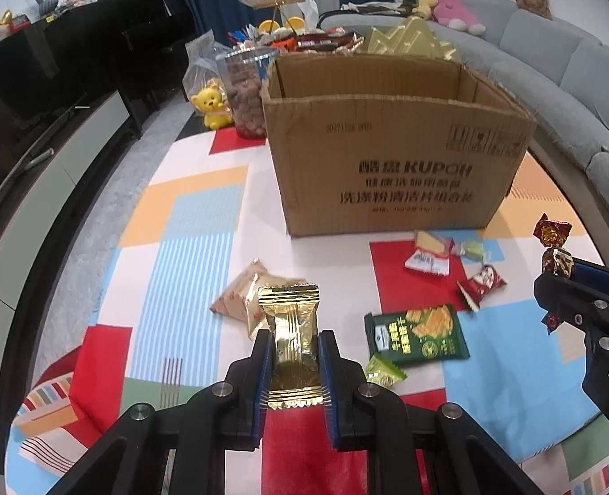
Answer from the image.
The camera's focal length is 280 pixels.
Q: Depth to the spot at (229, 326), please. Give it in cm. Just the number.
A: 24
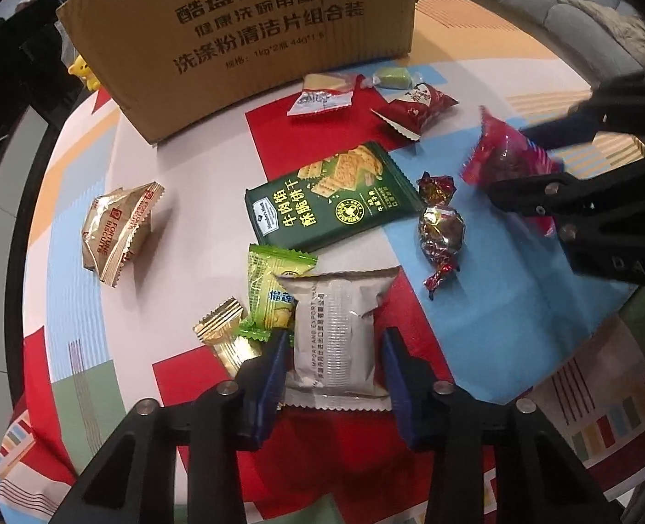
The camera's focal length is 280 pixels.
Q: Depth to the spot at (253, 467), please. Give it in cm. Just the number.
A: 11
